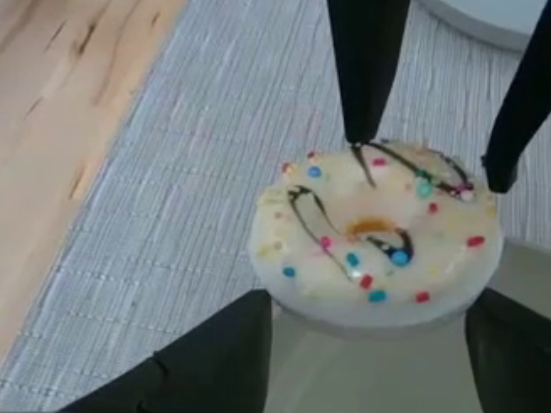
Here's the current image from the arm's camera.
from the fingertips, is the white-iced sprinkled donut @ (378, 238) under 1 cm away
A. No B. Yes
A.
